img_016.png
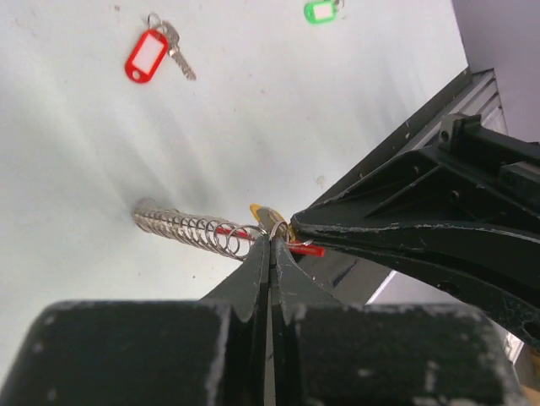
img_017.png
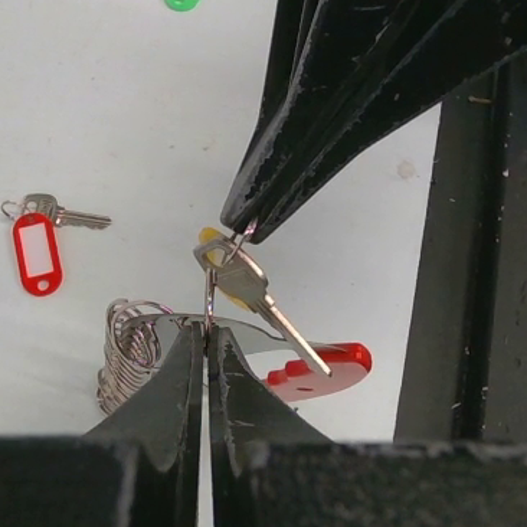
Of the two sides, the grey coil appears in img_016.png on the left.
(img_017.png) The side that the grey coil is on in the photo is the left.
